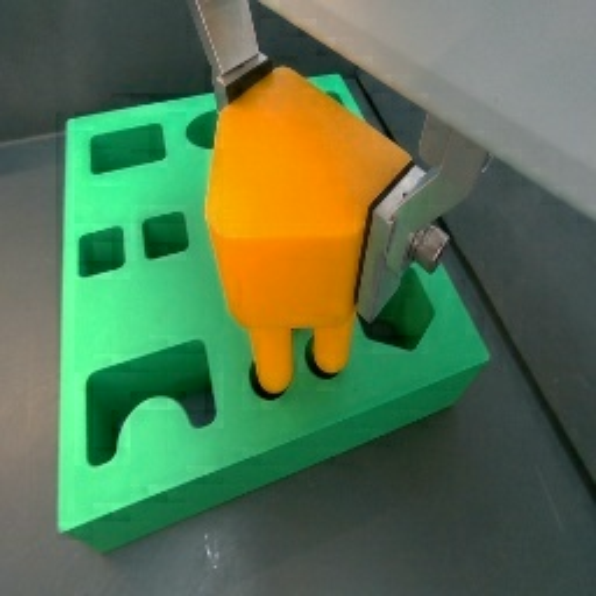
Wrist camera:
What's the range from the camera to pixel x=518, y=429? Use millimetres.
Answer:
244
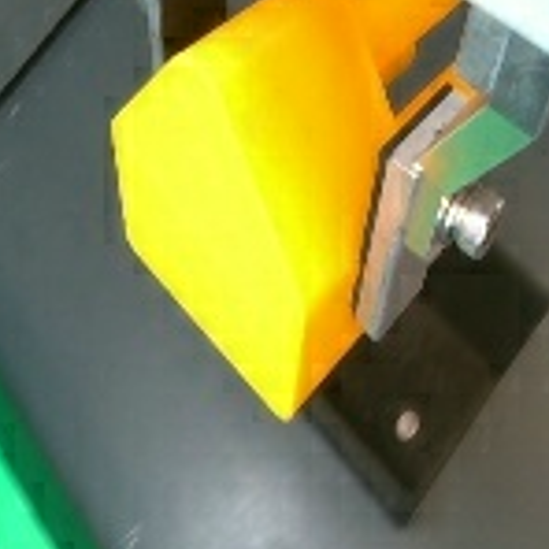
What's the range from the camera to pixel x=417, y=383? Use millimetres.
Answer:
300
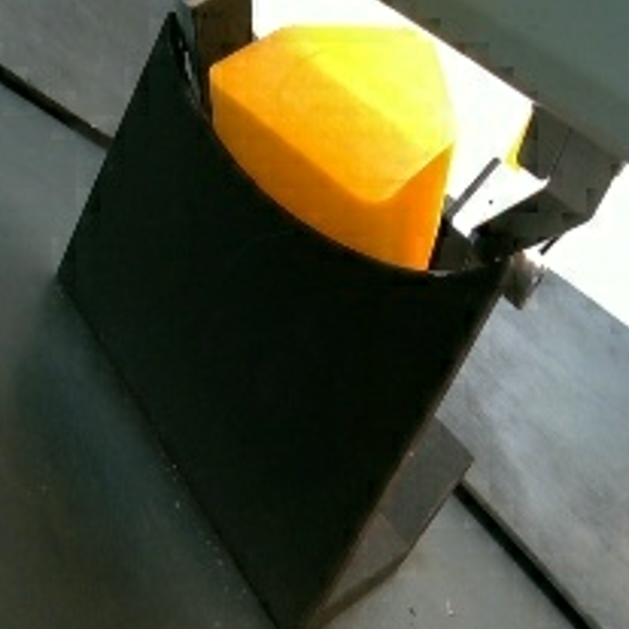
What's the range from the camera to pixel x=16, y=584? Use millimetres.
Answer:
69
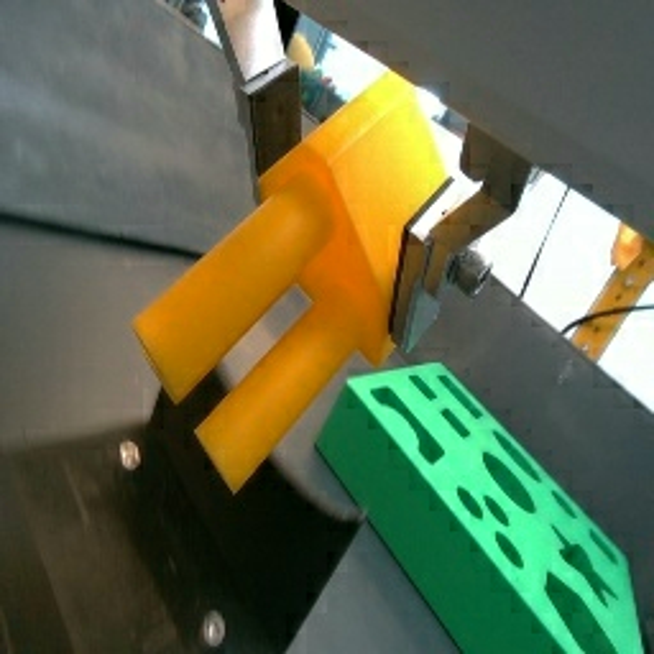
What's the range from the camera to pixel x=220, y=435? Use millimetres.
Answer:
122
